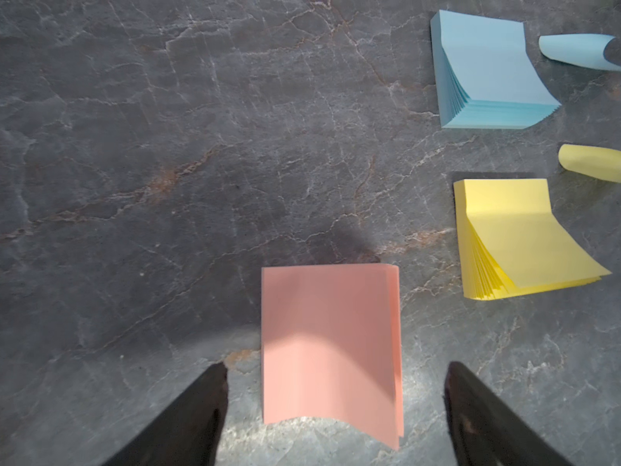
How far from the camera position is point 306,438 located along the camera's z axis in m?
0.153

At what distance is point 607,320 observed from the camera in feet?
0.646

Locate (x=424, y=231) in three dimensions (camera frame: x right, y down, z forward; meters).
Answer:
(0.079, -0.001, 0.174)

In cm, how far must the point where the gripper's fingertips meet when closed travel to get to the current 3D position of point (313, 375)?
6.0

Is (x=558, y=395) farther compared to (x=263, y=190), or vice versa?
(x=558, y=395)

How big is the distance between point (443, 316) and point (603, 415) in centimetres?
16.5

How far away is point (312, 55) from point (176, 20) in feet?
0.264

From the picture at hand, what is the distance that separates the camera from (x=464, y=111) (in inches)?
6.44

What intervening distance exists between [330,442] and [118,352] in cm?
12.5

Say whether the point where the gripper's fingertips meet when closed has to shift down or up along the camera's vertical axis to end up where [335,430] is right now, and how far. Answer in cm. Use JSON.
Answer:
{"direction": "down", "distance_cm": 6.1}

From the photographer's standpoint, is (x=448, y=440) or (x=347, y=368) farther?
(x=448, y=440)

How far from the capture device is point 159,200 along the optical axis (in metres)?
0.150

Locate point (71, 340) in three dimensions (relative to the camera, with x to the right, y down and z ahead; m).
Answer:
(-0.117, 0.049, 0.139)

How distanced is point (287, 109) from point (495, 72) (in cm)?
14.5

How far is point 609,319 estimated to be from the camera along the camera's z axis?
197 millimetres

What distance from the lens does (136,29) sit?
154mm

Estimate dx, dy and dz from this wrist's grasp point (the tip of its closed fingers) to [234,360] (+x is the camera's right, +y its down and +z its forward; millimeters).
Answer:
(-49, 17, 55)

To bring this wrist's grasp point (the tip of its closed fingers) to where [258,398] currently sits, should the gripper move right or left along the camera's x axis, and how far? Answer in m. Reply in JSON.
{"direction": "left", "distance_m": 0.036}

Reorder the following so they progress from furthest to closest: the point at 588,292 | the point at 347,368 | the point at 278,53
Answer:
1. the point at 588,292
2. the point at 278,53
3. the point at 347,368

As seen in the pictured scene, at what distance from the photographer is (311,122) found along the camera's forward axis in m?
0.167

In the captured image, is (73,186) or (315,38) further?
(315,38)

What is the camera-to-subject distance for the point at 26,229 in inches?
5.50

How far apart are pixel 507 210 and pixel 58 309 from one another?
0.269 m

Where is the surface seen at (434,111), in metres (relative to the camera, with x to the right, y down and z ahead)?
(0.091, -0.083, 0.183)

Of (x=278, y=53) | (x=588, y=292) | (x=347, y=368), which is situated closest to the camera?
(x=347, y=368)

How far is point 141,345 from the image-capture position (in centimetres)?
14.4

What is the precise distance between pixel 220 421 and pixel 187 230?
9.2 centimetres
